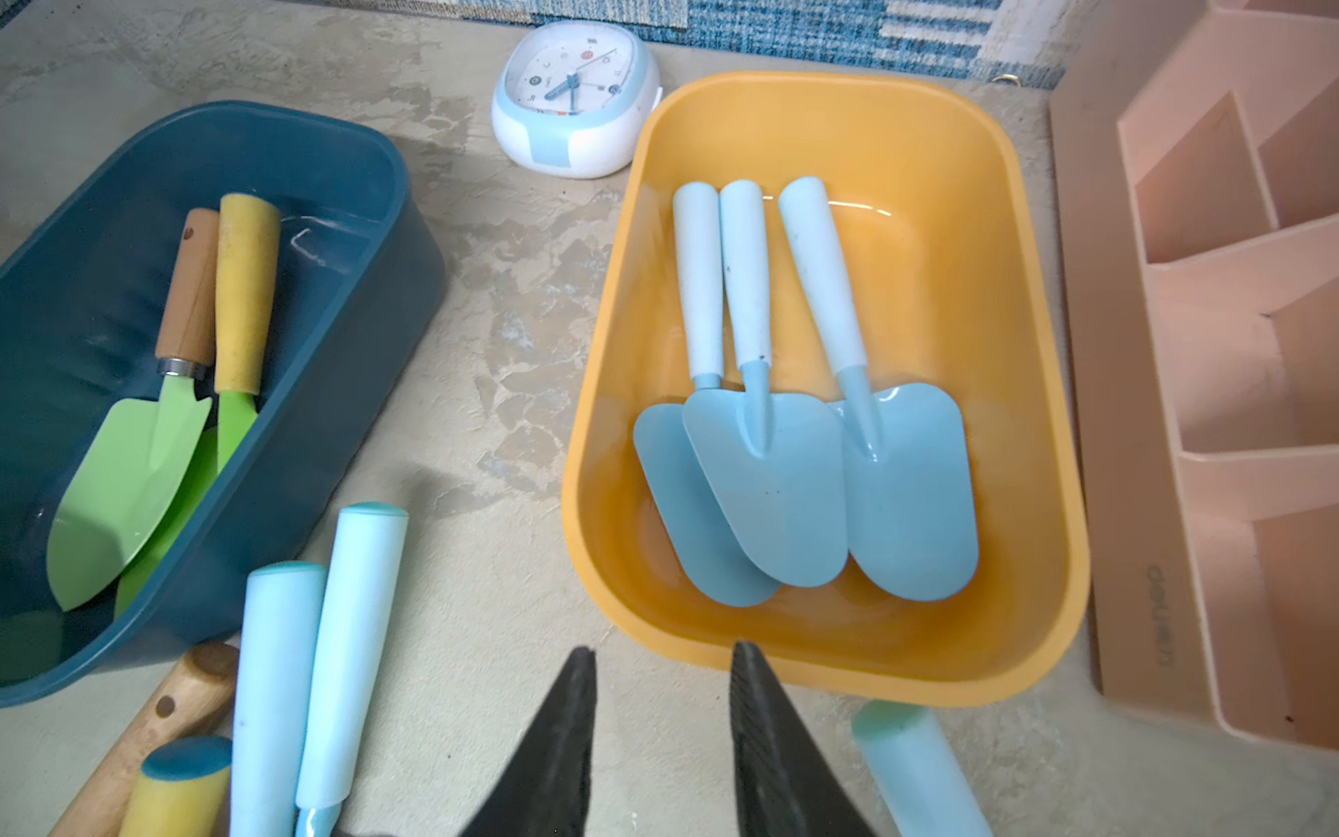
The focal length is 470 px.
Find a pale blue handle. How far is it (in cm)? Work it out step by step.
Pixel: (694, 199)
Edges: (695, 183), (703, 387)
Apparent size = sqrt((703 - 695)^2 + (387 - 183)^2) = 204 px
Physical size ≈ 10.7 cm
Distance from the camera = focal length * physical size / apparent size = 470 * 10.7 / 204 = 24.7 cm
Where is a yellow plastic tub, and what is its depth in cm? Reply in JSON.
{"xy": [913, 158], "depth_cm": 24.4}
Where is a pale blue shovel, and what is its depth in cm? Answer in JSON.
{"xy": [909, 469], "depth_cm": 19.9}
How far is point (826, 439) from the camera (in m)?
0.21
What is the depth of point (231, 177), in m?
0.28
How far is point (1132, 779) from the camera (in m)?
0.17
